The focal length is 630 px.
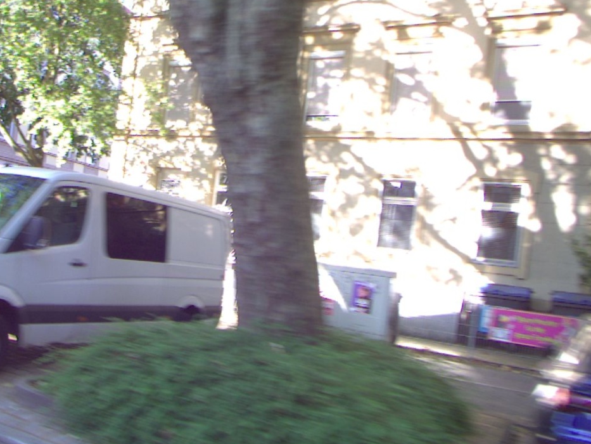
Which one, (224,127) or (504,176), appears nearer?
(224,127)

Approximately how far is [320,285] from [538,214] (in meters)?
11.2

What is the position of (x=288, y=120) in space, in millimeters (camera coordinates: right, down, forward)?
(-79, -836, 5490)

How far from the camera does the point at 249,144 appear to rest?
548 centimetres

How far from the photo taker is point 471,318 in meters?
14.8

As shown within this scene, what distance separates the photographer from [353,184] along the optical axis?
17.4 meters

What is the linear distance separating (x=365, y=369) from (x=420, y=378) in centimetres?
148

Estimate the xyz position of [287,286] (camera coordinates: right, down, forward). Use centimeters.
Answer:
(-8, 56, 569)

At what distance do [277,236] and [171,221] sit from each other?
3487 mm

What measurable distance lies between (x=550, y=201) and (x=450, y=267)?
2585mm

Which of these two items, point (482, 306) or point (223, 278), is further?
point (482, 306)

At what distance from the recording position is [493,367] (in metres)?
12.4

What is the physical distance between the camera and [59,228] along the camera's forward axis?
23.7 ft

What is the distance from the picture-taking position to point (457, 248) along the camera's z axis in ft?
53.3

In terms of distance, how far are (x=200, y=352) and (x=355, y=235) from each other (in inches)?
484

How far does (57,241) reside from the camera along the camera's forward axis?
23.2ft

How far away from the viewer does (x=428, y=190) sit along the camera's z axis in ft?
54.5

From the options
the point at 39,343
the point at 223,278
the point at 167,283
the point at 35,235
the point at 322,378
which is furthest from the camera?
the point at 223,278

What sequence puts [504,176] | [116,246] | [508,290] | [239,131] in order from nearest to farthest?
[239,131]
[116,246]
[508,290]
[504,176]

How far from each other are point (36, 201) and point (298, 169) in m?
2.91

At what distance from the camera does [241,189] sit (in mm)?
5588

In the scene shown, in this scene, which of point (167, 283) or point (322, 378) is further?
point (167, 283)

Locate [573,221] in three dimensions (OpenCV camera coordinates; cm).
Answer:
(616, 2, 1542)
